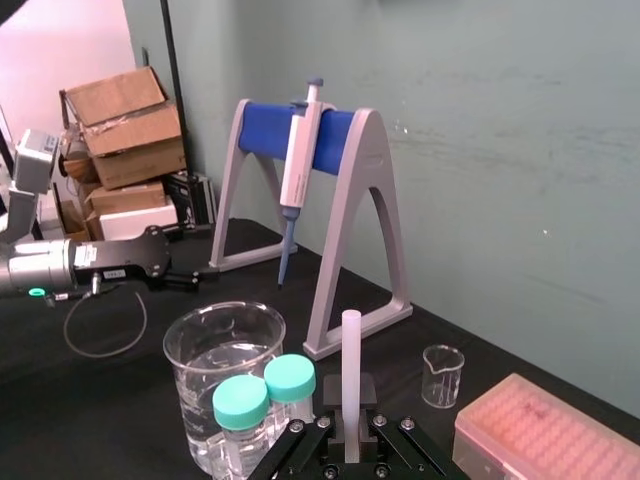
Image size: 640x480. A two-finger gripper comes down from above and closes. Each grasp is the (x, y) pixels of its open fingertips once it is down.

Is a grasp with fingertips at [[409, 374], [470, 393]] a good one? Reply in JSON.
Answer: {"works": true}

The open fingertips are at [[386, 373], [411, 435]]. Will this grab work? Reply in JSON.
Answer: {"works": false, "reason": "misses"}

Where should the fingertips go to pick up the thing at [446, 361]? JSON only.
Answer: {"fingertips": [[409, 374], [471, 388]]}

